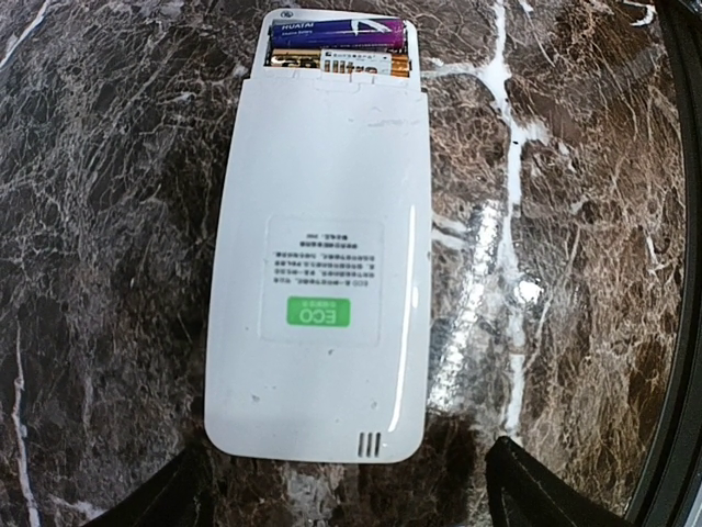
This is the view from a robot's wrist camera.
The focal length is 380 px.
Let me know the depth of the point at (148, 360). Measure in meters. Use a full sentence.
The camera is separated from the point at (148, 360) by 0.099 m.
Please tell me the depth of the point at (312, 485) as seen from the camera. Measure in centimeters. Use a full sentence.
The range from the camera to the point at (312, 485) is 9.7 cm.
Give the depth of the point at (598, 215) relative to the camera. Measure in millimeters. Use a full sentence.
The depth of the point at (598, 215) is 117 mm.
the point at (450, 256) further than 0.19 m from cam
no
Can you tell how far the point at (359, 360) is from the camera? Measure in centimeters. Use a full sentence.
The point at (359, 360) sits 8.6 cm from the camera.
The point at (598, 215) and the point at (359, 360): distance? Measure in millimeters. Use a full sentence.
Between the point at (598, 215) and the point at (359, 360), the distance is 105 mm.
